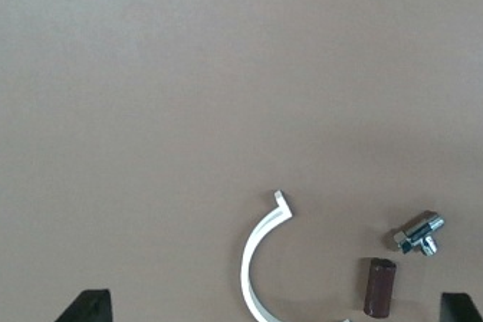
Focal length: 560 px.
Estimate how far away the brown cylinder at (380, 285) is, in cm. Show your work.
Actual size ~ 6.7 cm
Opposite edges: (376, 317), (384, 259)
Size in pixels = sqrt((384 - 376)**2 + (317 - 259)**2) = 59 px
Distance from the camera = focal length * actual size / size in pixels = 560 * 6.7 / 59 = 63.6 cm
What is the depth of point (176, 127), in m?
0.608
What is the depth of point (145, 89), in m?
0.601
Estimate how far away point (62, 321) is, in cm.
13.3
